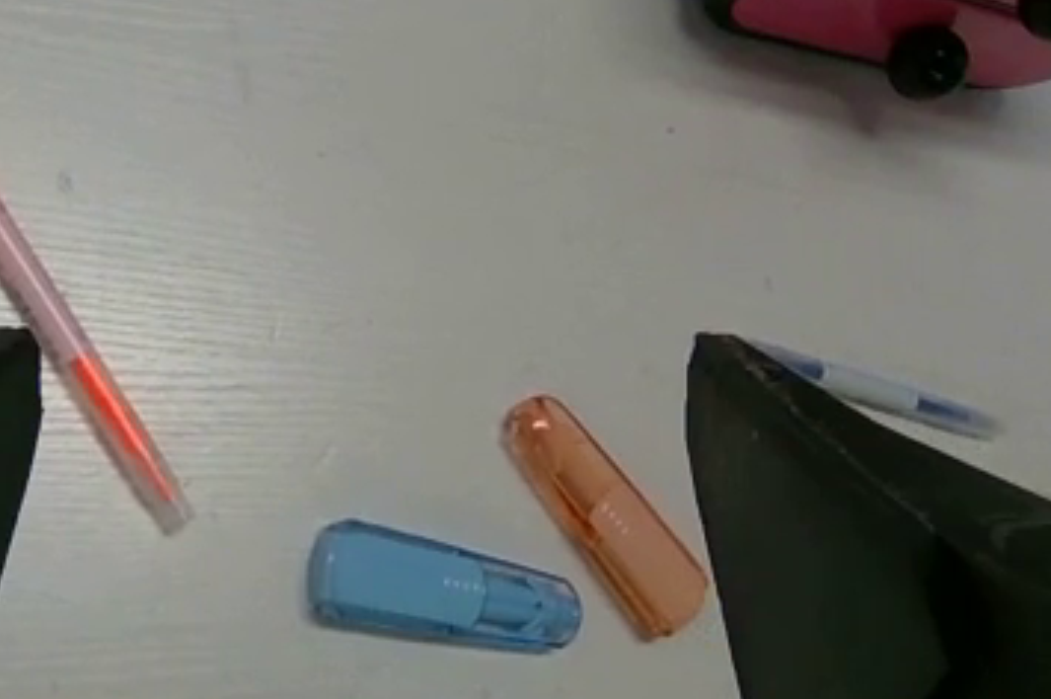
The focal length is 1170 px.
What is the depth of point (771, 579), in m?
0.114
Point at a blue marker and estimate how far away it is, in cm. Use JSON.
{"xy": [377, 579], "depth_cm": 31.8}
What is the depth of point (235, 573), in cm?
31.4
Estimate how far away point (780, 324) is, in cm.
43.0
